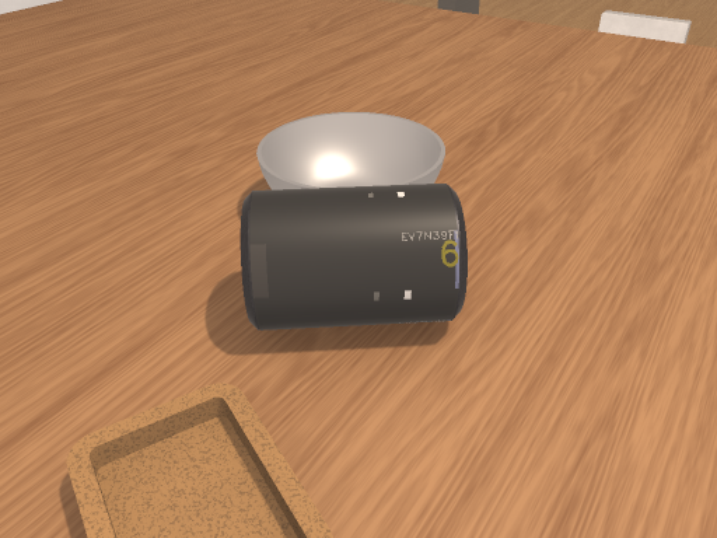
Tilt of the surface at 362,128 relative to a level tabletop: 73°
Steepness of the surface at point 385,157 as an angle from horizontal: 52°
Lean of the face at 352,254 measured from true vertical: 36°
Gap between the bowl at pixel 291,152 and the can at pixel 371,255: 1.8 cm
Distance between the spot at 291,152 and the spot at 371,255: 19.1 cm
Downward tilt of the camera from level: 35°
